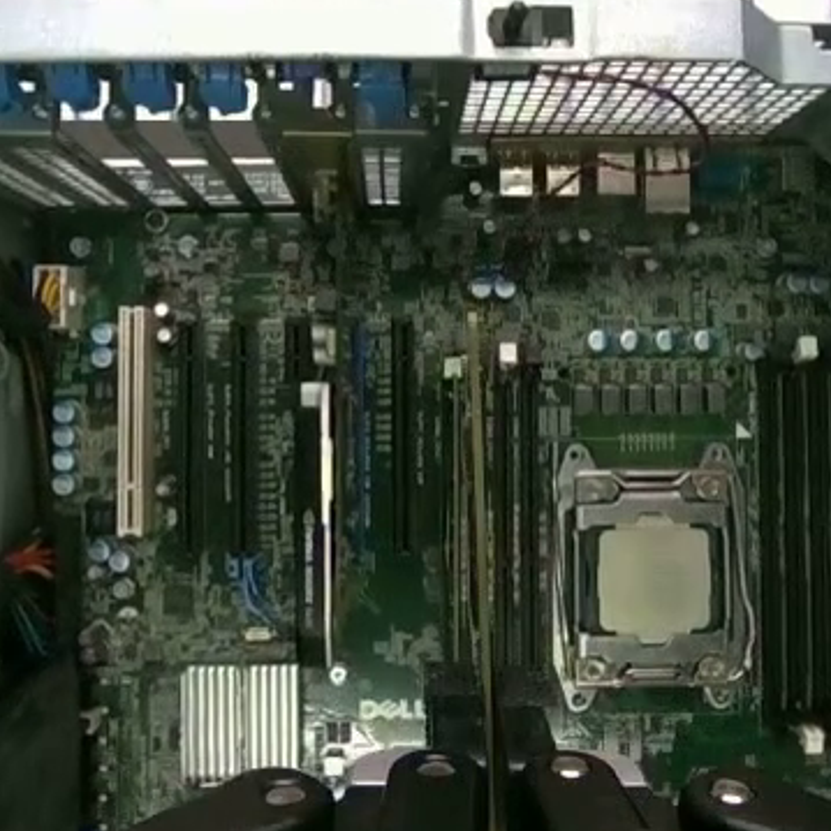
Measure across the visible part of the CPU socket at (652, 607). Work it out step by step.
Actual size ≈ 8.3 cm
Edges: (652, 471), (652, 686)
Size in pixels = 686 - 471 = 215 px
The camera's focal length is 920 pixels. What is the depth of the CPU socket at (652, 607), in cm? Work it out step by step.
Depth = focal length × actual size / size in pixels = 920 × 8.3 / 215 = 35.5 cm
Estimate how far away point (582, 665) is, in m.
0.35
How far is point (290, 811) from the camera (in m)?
0.10
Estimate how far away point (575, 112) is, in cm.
30.2
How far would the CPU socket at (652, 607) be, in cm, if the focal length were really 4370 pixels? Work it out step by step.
Depth = focal length × actual size / size in pixels = 4370 × 8.3 / 215 = 168.7 cm
